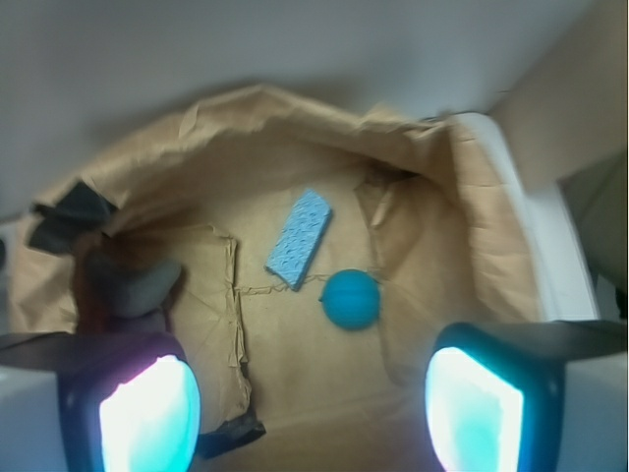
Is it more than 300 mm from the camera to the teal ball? No
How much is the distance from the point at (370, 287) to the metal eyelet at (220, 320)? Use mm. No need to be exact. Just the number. Metal eyelet not visible
